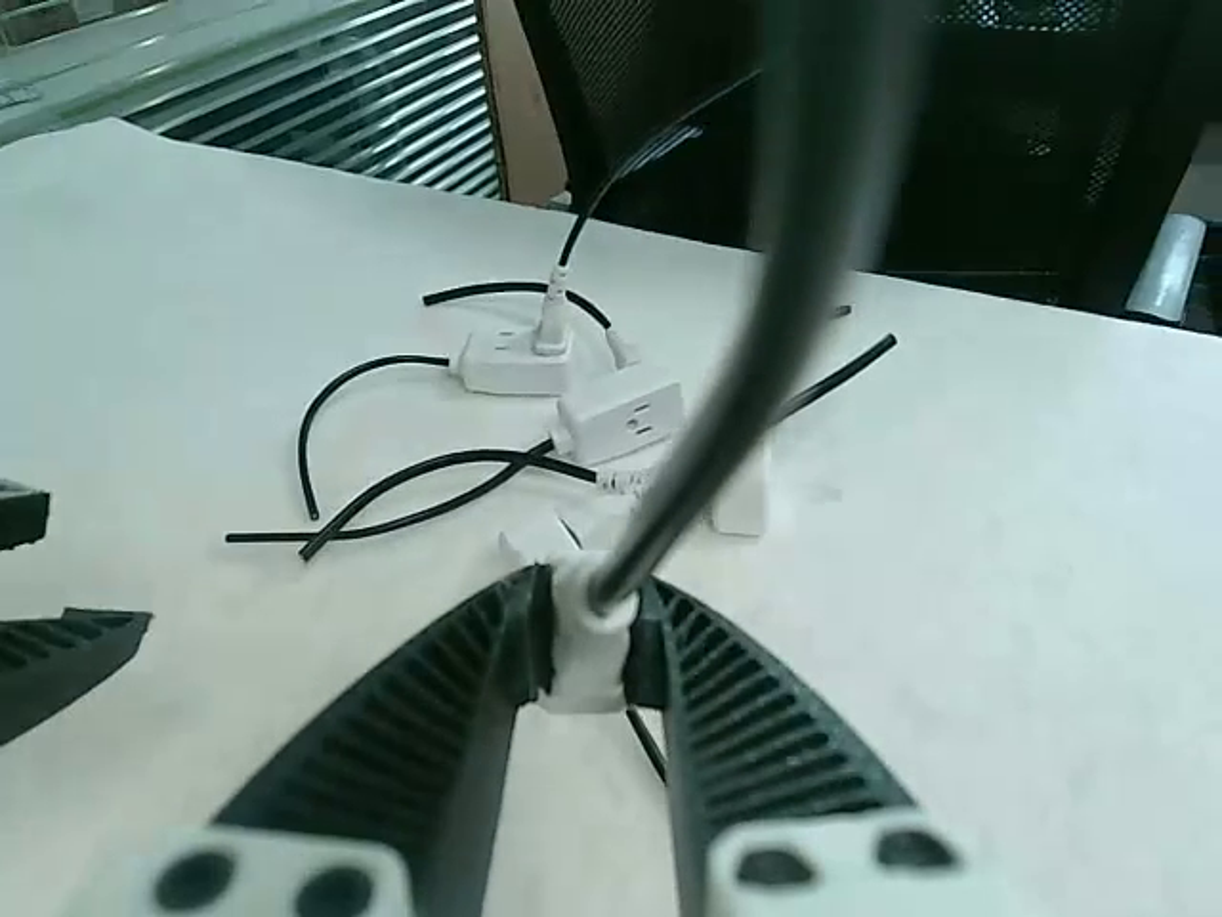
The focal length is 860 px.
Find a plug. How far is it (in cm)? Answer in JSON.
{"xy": [621, 411], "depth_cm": 33.9}
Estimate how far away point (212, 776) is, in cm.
25.4
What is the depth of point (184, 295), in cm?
46.4
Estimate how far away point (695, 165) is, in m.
0.660
